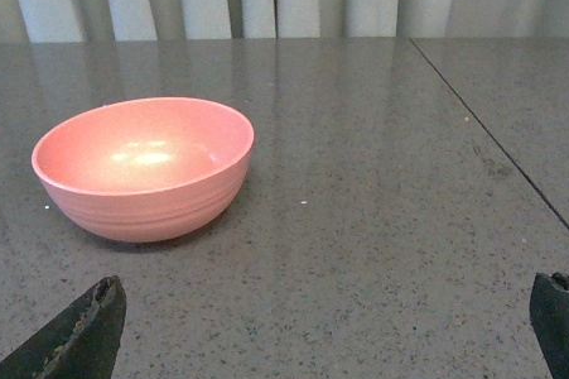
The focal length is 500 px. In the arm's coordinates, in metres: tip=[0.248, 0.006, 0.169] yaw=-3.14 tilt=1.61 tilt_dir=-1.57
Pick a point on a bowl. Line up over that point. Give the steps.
Bowl: at (144, 168)
Going straight down, the gripper lands: below the image
Offset right in the image: about -0.108 m
Offset up in the image: about 0.258 m
Image right, in the arm's axes = (cos(yaw), sin(yaw)) = (cos(-3.14), sin(-3.14)) = (-1.000, -0.002)
Image up, in the arm's axes = (-sin(yaw), cos(yaw)) = (0.002, -1.000)
Move = offset right * image right + offset up * image up = -0.108 * (-1.000, -0.002) + 0.258 * (0.002, -1.000) = (0.109, -0.258) m
New position = tip + move = (0.248, 0.006) + (0.109, -0.258) = (0.357, -0.252) m
Distance to move = sqrt(0.109^2 + (-0.258)^2) = 0.280 m
Lined up already (within 0.02 m)? 0.280 >= 0.02, so no
